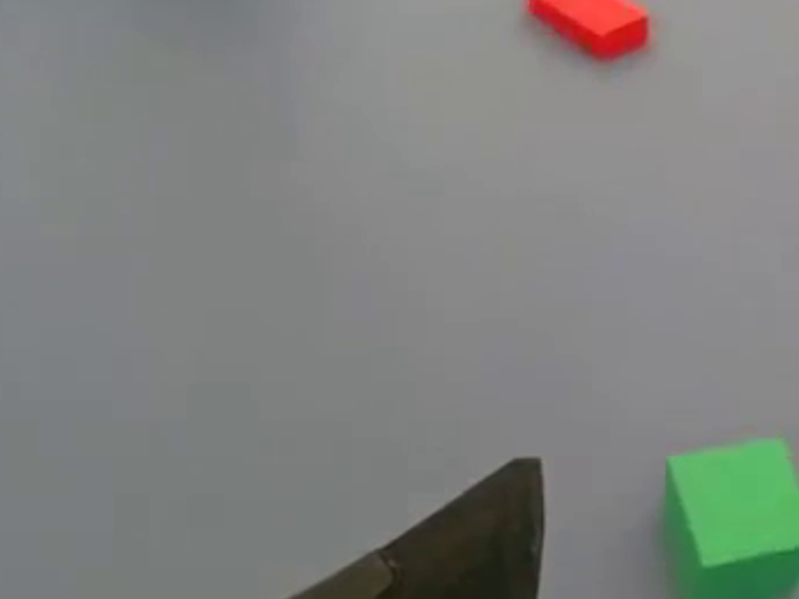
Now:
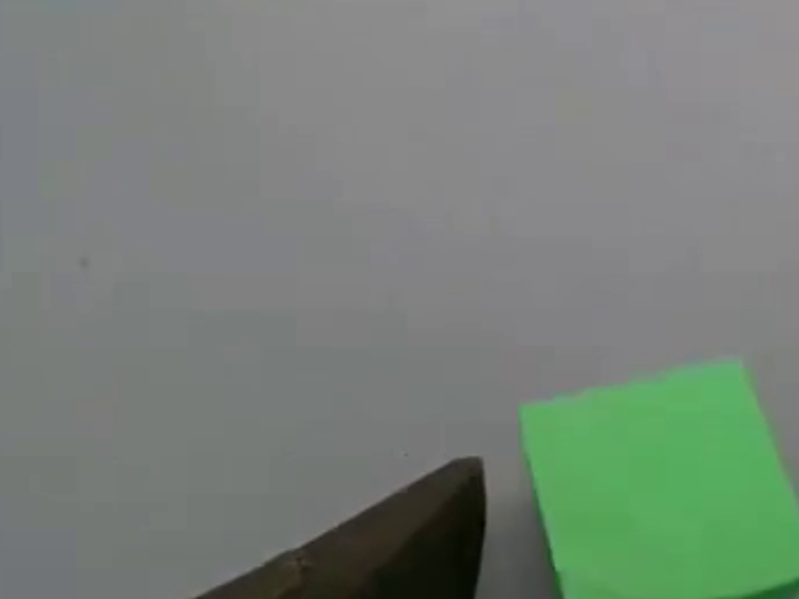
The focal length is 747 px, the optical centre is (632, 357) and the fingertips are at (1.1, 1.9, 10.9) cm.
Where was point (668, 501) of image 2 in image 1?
[747, 501]
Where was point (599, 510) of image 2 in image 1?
[713, 503]
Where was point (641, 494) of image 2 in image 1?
[733, 497]
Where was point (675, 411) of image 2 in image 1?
[750, 457]
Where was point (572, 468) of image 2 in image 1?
[699, 482]
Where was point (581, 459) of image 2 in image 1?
[703, 479]
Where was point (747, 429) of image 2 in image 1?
[786, 468]
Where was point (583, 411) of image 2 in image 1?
[704, 455]
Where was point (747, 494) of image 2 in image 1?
[786, 500]
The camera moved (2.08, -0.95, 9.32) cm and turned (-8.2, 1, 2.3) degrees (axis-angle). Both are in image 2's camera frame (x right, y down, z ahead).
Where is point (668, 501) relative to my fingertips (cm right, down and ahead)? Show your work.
In image 1: (747, 501)
Lens distortion: small
Without the rotation = (747, 501) rotated by (8.2, -1, -2.3) degrees = (735, 388)
Disparity in y = 388 − 501 = -113 px
Pixels from centre = 388 − 357 = 31 px
Depth = (focal length × move down − pixels from centre × move ahead) / disparity = (747 × (-0.95) − 31 × 9.32) / (-113) = (-709.65 − 288.92) / (-113) = -998.57 / (-113) = 8.8 cm
Right of the camera = (x − centre x) × depth / focal length = (668 − 632) × 8.8 / 747 = 0.4 cm
Down from the camera = (y − centre y) × depth / focal length = (501 − 357) × 8.8 / 747 = 1.7 cm
Offset = (right, down, depth) − fingertips = (0.4, 1.7, 8.8) − (1.1, 1.9, 10.9) = (-0.7, -0.2, -2.1) cm
Would the fingertips close on that exact spot? yes
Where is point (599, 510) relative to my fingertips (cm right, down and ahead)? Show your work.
In image 1: (713, 503)
Lens distortion: small
Without the rotation = (713, 503) rotated by (8.2, -1, -2.3) degrees = (702, 391)
Disparity in y = 391 − 510 = -119 px
Pixels from centre = 391 − 357 = 34 px
Depth = (focal length × move down − pixels from centre × move ahead) / disparity = (747 × (-0.95) − 34 × 9.32) / (-119) = (-709.65 − 316.88) / (-119) = -1026.53 / (-119) = 8.6 cm
Right of the camera = (x − centre x) × depth / focal length = (599 − 632) × 8.6 / 747 = -0.4 cm
Down from the camera = (y − centre y) × depth / focal length = (510 − 357) × 8.6 / 747 = 1.8 cm
Offset = (right, down, depth) − fingertips = (-0.4, 1.8, 8.6) − (1.1, 1.9, 10.9) = (-1.5, -0.1, -2.3) cm
Would the fingertips close on that exact spot? yes
